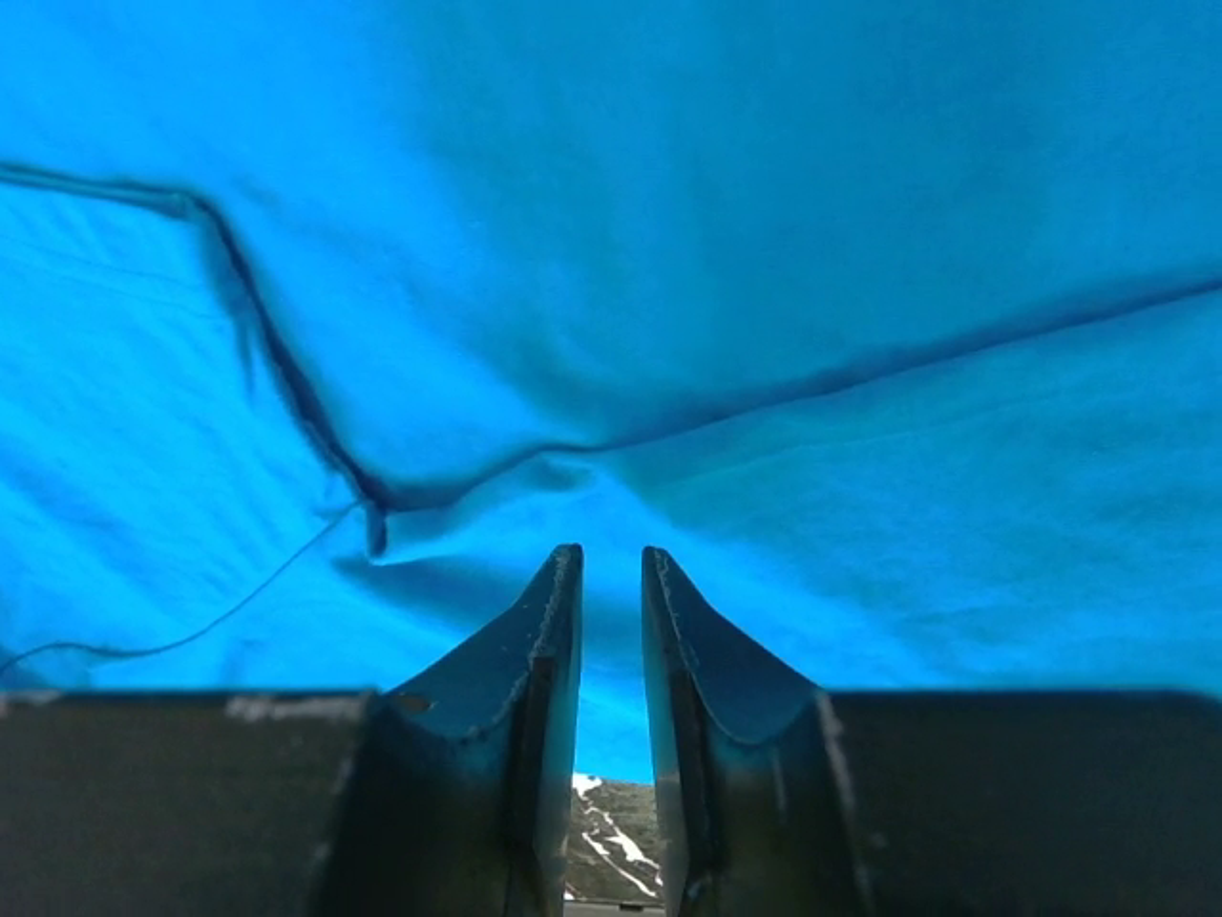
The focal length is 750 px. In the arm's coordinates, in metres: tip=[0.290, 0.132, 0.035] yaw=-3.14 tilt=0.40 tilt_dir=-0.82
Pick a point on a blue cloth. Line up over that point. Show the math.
Blue cloth: pixel (825, 300)
Spot straight below the gripper: (635, 506)
Gap right in the picture ≈ 0.033 m
Gap up in the picture ≈ 0.050 m
Picture right, in the arm's axes = (cos(yaw), sin(yaw)) = (cos(-3.14), sin(-3.14)) = (-1.000, -0.002)
Picture up, in the arm's axes = (-sin(yaw), cos(yaw)) = (0.002, -1.000)
Move = gap right × picture right + gap up × picture up = 0.033 × (-1.000, -0.002) + 0.050 × (0.002, -1.000) = (-0.033, -0.050) m
Goal = tip + move = (0.290, 0.132) + (-0.033, -0.050) = (0.257, 0.082) m
Length of the move = √((-0.033)² + (-0.050)²) = 0.060 m
Lined up to begin with (within 0.02 m)? 0.060 ≥ 0.02, so no
